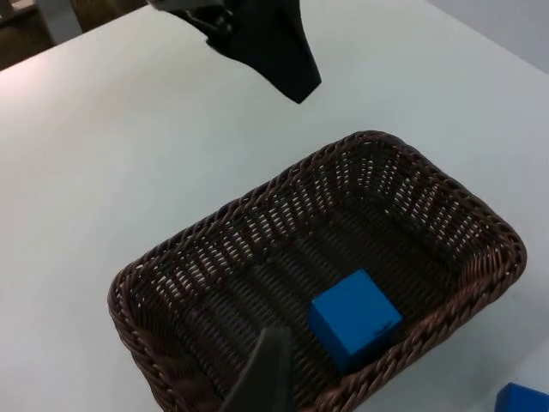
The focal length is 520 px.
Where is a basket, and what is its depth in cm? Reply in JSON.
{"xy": [366, 203], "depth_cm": 51.4}
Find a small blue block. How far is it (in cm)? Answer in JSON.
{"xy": [515, 398], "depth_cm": 38.3}
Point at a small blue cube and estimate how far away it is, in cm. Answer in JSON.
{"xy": [353, 319], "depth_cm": 38.6}
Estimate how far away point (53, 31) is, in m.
1.118
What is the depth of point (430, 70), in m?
0.632
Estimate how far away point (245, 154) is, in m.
0.568
